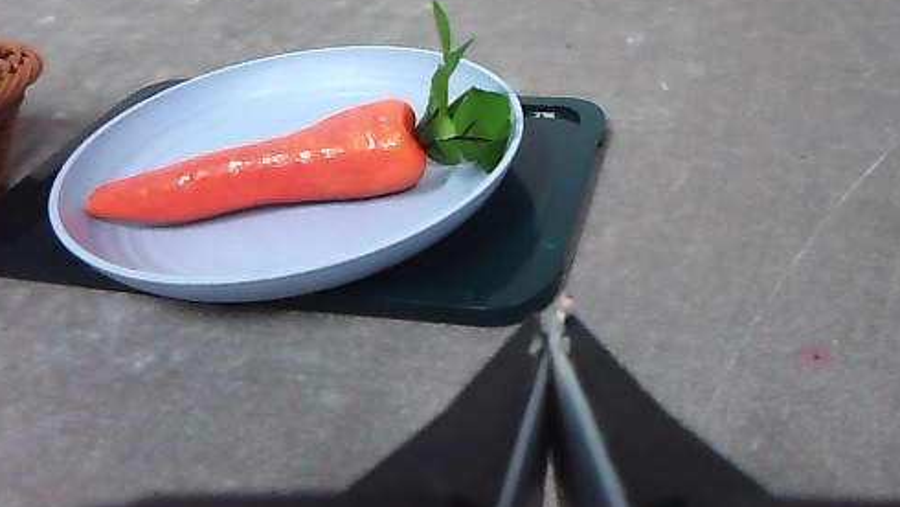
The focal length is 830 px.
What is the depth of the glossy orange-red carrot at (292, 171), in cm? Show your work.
Actual span ~ 12.5 cm
Edges: (120, 218), (415, 138)
Span in the image = sqrt((415 - 120)**2 + (218 - 138)**2) = 306 px
Depth = focal length * actual span / span in the image = 830 * 12.5 / 306 = 33.9 cm
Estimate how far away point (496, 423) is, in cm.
9.2
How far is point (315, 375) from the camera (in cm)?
29.1
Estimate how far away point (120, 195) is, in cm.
34.3
